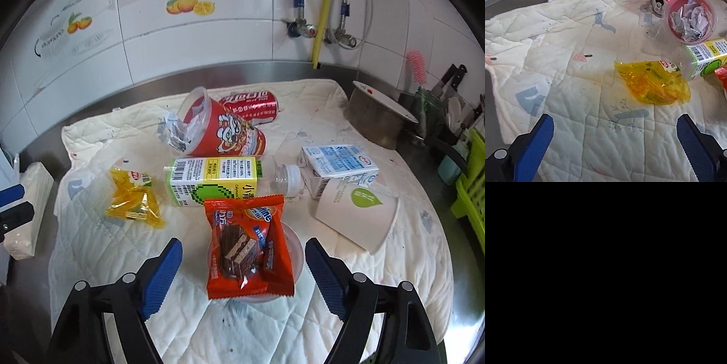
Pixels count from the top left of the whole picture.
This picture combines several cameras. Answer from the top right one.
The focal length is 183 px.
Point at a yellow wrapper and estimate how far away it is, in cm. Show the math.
Pixel: (652, 86)
Edge pixels: (624, 83), (686, 83)
Apparent span = 686 - 624 = 62 px
Actual span ≈ 8.9 cm
Distance = focal length · actual span / apparent span = 183 · 8.9 / 62 = 26.3 cm
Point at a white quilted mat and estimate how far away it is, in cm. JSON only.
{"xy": [584, 60], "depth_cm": 31.4}
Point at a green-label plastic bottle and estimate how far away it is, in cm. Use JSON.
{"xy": [711, 57], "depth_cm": 25.8}
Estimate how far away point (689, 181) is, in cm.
18.6
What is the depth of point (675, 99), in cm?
25.4
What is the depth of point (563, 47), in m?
0.33
